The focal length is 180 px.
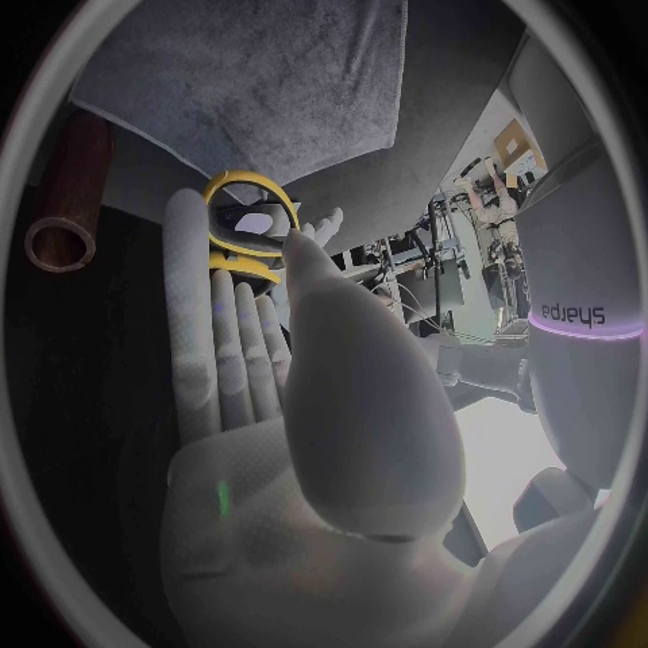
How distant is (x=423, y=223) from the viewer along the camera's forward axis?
1.40 metres

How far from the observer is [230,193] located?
256mm

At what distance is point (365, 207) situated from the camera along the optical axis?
42.9cm

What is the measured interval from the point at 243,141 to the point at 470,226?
3.56 m

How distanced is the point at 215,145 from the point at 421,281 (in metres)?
1.47

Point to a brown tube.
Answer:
(61, 230)

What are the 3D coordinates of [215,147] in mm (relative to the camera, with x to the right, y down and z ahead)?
(-131, -177, 167)

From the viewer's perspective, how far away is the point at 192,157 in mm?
162

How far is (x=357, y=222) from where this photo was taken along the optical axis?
1.632ft

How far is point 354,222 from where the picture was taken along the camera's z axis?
0.49m

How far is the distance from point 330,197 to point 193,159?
0.27m

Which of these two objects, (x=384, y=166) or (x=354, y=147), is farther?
(x=384, y=166)

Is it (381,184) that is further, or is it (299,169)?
(381,184)

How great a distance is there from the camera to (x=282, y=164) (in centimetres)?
23.7

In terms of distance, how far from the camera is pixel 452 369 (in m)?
0.37

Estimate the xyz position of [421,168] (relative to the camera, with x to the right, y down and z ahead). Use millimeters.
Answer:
(225, -272, 307)

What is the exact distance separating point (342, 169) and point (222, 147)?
20.5 cm

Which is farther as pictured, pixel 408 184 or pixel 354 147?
pixel 408 184
